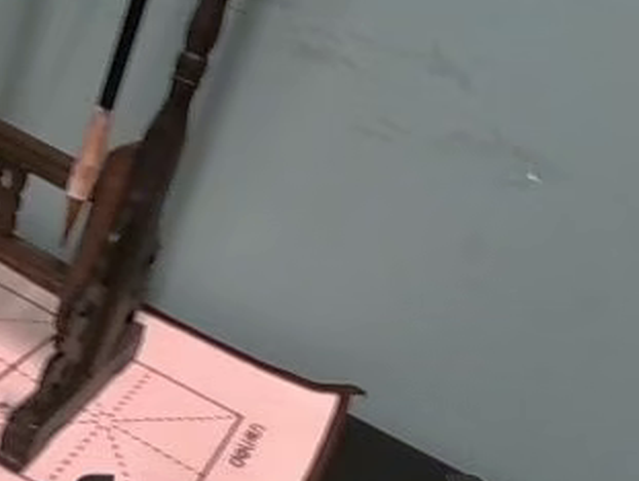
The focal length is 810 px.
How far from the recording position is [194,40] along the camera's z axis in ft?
0.931

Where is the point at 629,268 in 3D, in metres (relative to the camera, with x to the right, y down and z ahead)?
(0.143, 0.013, 0.391)

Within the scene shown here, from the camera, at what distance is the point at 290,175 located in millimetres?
413

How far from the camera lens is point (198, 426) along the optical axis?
0.372 meters

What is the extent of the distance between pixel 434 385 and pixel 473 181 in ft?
0.362

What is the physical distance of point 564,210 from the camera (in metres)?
0.390

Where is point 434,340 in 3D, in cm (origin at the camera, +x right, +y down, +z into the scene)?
(5.8, 5.1, 42.2)

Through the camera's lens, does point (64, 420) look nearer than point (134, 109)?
Yes

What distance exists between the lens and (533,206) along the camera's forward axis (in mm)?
392

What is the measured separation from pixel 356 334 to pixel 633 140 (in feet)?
0.533

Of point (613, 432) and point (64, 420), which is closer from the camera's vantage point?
point (64, 420)

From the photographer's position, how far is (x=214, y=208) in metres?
0.427

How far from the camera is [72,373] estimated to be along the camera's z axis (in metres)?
0.313

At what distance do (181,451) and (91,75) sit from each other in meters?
0.203

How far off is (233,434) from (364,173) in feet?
0.465

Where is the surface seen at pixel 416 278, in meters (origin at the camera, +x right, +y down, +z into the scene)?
(0.048, 0.019, 0.415)

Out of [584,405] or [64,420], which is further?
[584,405]

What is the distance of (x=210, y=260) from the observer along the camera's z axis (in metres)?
0.436

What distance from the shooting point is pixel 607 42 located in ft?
1.195

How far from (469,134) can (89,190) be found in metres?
0.182
